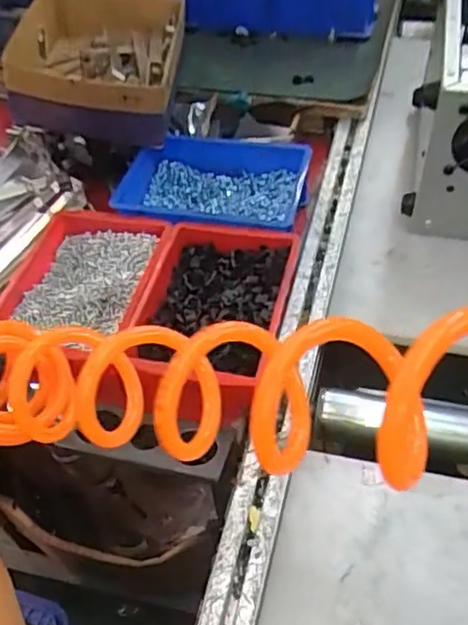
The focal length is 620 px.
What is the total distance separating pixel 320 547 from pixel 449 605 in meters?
0.101

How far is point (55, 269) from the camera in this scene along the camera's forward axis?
0.671 meters

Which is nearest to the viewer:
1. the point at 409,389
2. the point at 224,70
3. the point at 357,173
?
the point at 409,389

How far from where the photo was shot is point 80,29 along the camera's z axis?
93.2cm

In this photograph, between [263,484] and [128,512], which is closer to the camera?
[263,484]

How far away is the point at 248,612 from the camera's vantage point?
0.414 metres

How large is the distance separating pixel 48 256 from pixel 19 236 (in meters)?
0.068

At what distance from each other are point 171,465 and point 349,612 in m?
0.193

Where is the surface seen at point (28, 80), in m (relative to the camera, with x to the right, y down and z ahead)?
(-0.212, -0.235, 0.705)

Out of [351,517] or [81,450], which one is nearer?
[351,517]

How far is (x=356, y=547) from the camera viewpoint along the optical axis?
44.9cm

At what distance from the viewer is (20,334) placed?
1.133 ft

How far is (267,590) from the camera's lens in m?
0.426

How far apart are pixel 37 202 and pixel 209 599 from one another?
0.502 metres

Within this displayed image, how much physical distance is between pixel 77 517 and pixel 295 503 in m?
0.699

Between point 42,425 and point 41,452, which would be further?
point 41,452

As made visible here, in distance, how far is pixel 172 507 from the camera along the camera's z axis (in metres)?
1.033

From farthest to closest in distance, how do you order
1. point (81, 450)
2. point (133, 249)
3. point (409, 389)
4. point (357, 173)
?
point (357, 173) → point (133, 249) → point (81, 450) → point (409, 389)

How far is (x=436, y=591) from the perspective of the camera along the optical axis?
419 millimetres

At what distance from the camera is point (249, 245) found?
656 mm

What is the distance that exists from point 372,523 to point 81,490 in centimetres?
70.8

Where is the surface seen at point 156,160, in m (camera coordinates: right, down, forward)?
(-0.089, -0.171, 0.769)

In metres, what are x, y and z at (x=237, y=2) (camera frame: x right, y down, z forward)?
(0.007, -0.410, 0.923)
